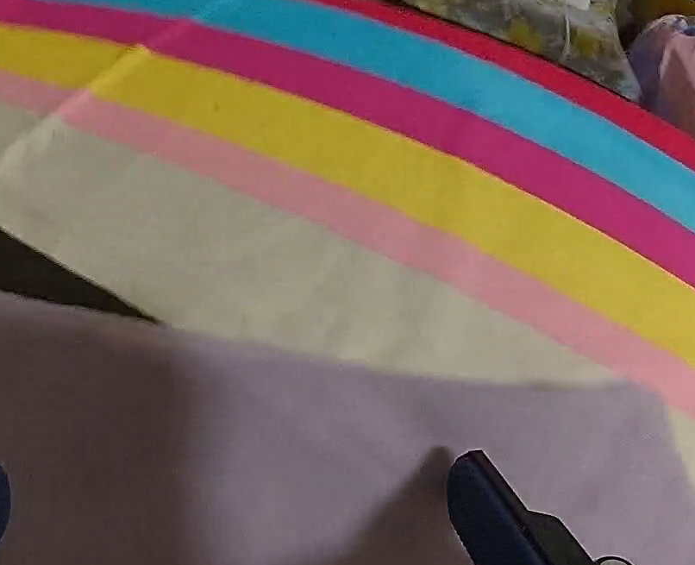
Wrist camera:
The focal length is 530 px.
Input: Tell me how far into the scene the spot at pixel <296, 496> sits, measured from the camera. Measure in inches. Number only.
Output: 4.4
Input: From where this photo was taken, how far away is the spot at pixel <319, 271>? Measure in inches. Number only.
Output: 6.8
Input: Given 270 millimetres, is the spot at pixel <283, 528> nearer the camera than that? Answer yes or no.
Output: yes
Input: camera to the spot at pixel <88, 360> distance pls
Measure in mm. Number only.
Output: 117
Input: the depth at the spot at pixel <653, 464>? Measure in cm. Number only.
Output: 12.6
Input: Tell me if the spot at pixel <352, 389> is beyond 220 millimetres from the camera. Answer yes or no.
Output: no
